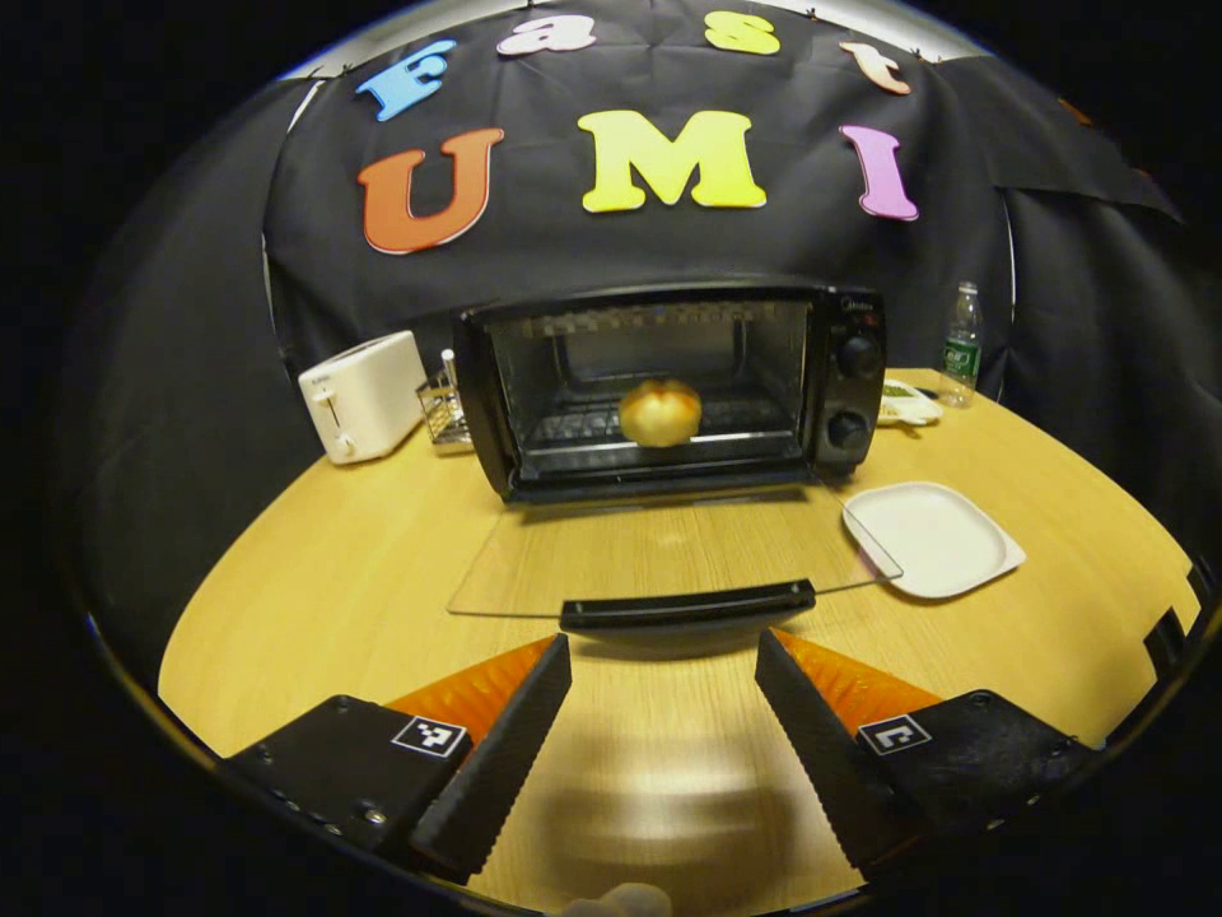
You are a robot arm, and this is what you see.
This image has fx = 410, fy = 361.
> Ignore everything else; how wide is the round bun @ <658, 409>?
Approx. 0.064 metres.
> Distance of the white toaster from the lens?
Approx. 0.393 metres.
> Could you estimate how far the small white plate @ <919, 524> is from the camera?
Approx. 0.280 metres.
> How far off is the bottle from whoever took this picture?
Approx. 0.430 metres.
